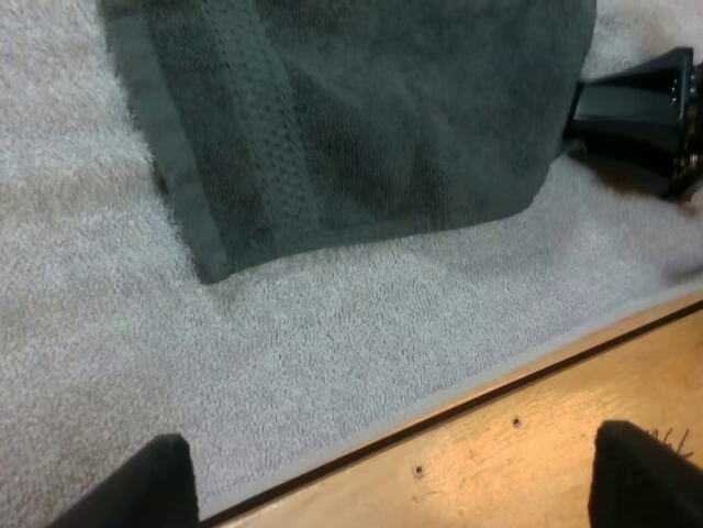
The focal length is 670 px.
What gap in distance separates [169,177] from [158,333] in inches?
2.70

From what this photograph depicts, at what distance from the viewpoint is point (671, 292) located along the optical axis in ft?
1.44

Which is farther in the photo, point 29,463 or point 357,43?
point 357,43

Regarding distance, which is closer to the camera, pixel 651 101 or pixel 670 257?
pixel 651 101

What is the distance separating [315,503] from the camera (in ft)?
1.01

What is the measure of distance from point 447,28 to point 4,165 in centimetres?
23.6

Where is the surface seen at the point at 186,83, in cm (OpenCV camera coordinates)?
(-8.1, -8.6, 30.2)

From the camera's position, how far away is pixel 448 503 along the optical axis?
1.116 ft

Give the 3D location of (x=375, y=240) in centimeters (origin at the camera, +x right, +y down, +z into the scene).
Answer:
(0.5, -1.8, 33.9)

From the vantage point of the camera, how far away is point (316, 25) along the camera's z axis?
0.34m

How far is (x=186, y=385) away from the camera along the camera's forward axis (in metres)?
0.29

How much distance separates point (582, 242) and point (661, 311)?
0.251 feet

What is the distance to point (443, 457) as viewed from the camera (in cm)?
34.2

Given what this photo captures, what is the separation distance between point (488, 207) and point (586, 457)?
15.4cm

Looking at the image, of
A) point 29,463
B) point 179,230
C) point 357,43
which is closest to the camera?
point 29,463

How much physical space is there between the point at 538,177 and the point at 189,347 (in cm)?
22.4

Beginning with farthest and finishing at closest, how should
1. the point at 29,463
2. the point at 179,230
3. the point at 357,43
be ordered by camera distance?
the point at 357,43
the point at 179,230
the point at 29,463

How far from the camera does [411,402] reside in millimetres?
339

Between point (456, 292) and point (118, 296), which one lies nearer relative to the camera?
point (118, 296)

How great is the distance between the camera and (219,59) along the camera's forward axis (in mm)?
305

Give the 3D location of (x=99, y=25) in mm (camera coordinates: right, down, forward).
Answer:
(-114, -107, 289)

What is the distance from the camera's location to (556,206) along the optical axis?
15.76 inches

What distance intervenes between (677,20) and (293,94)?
1.024ft
